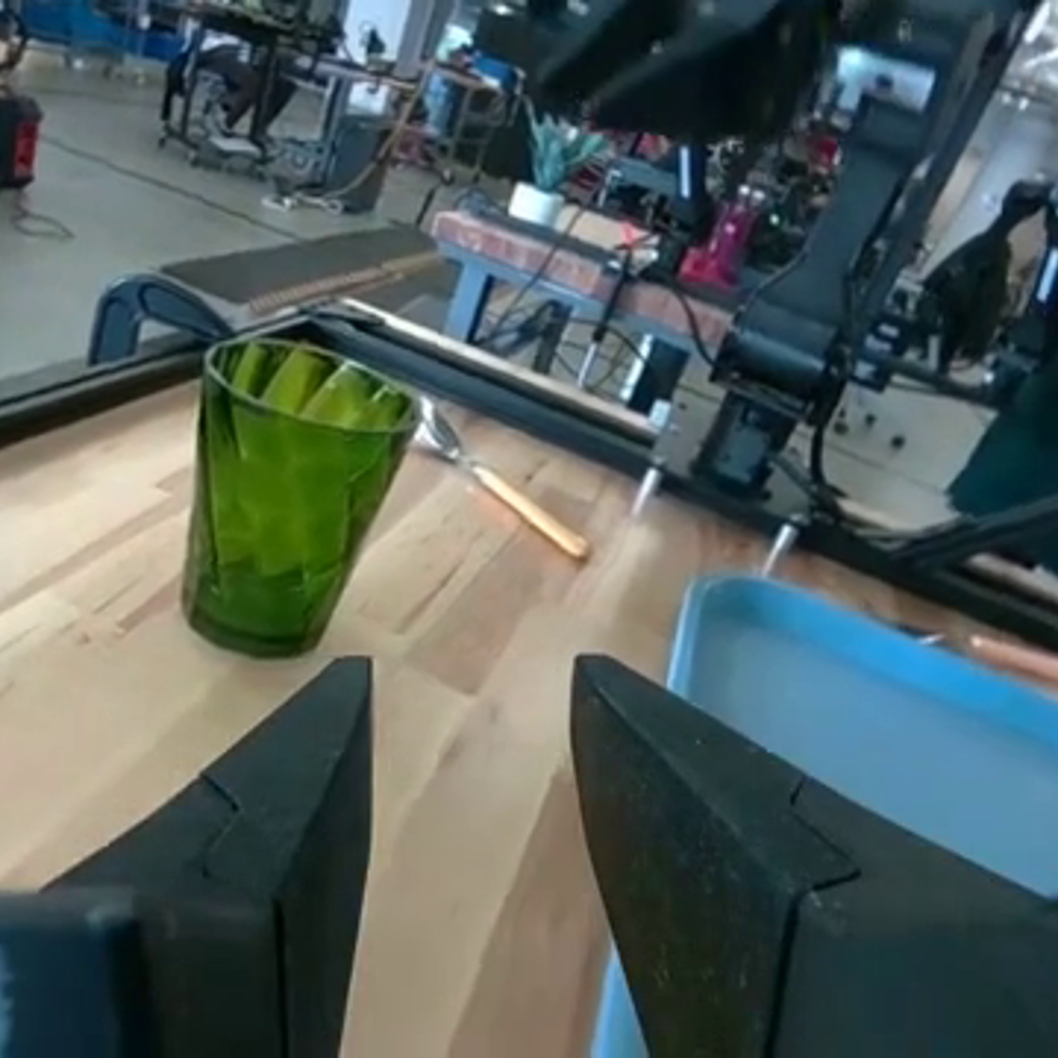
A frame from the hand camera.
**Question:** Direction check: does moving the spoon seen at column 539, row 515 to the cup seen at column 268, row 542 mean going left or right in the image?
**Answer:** Left.

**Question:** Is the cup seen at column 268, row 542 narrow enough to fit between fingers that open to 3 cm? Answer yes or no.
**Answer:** No.

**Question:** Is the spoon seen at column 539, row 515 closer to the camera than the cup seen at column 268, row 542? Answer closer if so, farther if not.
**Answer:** Farther.

